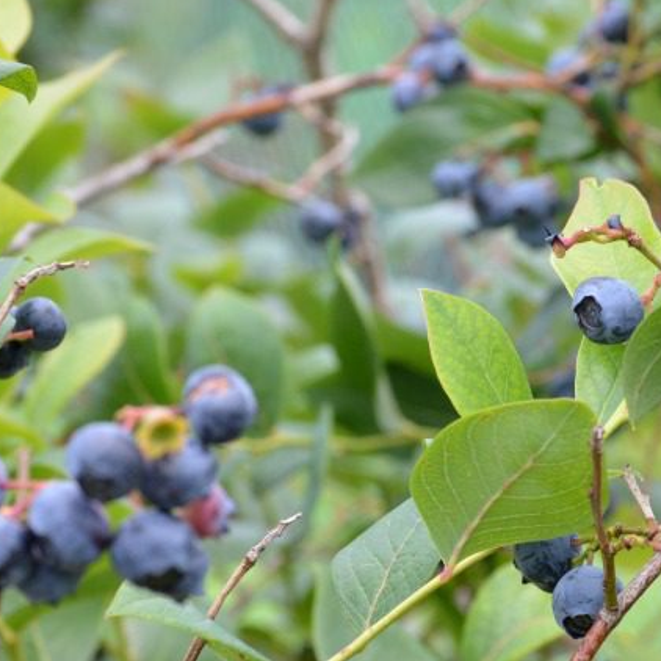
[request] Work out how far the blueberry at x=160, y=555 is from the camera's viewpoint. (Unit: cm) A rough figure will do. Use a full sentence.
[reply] Measured from the camera, the blueberry at x=160, y=555 is 40 cm away.
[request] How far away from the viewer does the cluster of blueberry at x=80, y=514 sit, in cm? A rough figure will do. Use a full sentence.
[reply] The cluster of blueberry at x=80, y=514 lies at roughly 39 cm from the camera.
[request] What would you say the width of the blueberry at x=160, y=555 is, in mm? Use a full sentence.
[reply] The blueberry at x=160, y=555 is roughly 16 mm across.
